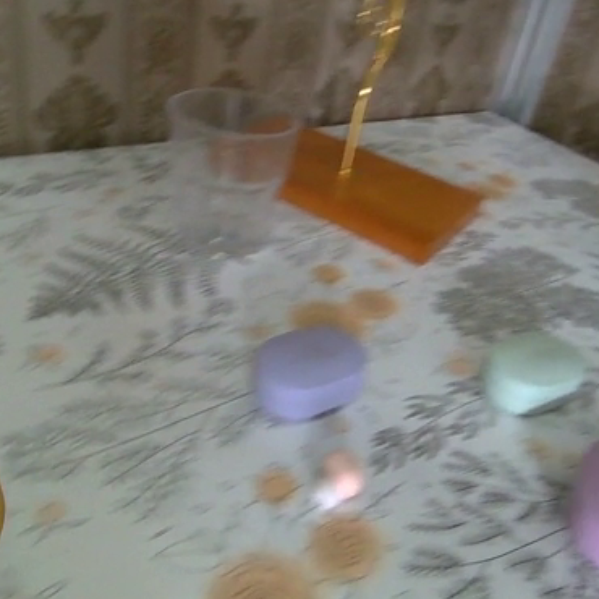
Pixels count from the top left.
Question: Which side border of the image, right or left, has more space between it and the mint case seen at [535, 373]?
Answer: left

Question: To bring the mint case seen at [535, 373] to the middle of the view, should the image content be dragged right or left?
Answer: left

